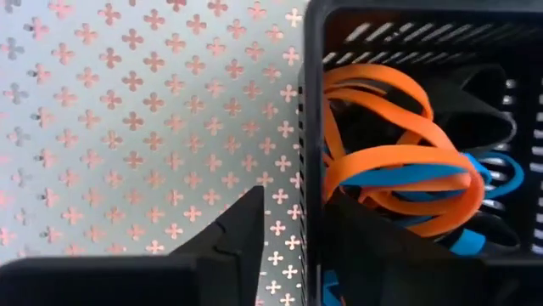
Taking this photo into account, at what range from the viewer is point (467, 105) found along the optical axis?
0.11 meters

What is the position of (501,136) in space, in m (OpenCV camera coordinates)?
(0.094, -0.006, 0.111)

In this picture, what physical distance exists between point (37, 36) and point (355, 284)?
0.449 feet

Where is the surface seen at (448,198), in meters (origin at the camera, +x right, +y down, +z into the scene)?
(0.070, 0.018, 0.108)

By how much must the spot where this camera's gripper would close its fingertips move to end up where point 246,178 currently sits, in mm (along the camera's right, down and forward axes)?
(-21, -6, 16)

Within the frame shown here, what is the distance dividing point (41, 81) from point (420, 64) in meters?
0.15

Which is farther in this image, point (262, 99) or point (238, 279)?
point (262, 99)

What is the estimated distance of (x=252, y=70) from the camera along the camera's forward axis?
0.12 meters

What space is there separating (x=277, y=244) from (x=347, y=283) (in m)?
0.06

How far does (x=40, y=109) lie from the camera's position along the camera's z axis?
0.341 ft

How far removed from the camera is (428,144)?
0.342 ft

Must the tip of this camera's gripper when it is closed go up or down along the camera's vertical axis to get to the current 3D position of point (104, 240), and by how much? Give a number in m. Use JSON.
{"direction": "down", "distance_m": 0.019}

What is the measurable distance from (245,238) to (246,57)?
8.0cm

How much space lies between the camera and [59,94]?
0.343ft

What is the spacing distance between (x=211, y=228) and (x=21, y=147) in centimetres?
9.0

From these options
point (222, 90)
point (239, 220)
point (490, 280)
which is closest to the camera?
point (490, 280)

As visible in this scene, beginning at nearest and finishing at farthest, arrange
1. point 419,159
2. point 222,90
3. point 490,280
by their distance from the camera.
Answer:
point 490,280
point 419,159
point 222,90

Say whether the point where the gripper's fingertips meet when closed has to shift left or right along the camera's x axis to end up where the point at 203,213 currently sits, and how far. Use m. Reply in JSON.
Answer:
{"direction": "left", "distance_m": 0.041}

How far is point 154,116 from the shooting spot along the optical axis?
113 mm

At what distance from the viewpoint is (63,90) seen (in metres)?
0.10

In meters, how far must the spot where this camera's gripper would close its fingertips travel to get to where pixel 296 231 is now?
0.03

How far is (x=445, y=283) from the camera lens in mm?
43

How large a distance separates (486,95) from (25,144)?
0.19 metres

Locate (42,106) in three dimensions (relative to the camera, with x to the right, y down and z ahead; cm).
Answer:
(-8.7, -1.7, 10.4)

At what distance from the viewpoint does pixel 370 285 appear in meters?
0.07

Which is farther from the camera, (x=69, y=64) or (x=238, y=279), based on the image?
(x=69, y=64)

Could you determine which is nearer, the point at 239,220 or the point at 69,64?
the point at 239,220
